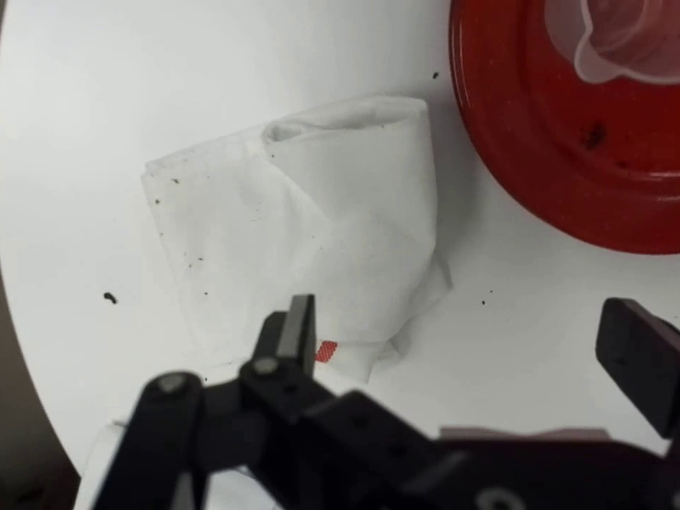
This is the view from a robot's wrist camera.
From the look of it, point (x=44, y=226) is 37 cm from the camera.
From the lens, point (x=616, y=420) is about 39 cm away.
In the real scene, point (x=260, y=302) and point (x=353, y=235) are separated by 10 cm, point to point.
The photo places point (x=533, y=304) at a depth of 36 cm.
